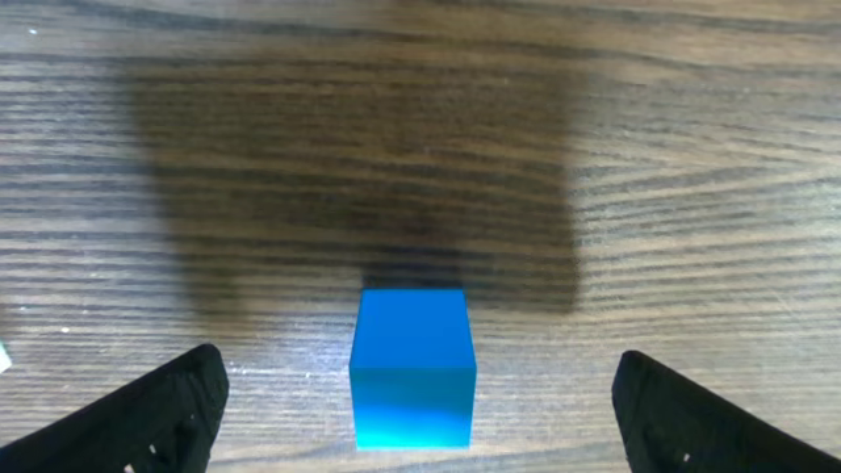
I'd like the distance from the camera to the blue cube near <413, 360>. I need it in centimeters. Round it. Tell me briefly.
Looks like 9 cm.
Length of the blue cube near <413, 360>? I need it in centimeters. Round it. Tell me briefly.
Somewhere around 4 cm.
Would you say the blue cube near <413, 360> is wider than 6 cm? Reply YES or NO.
NO
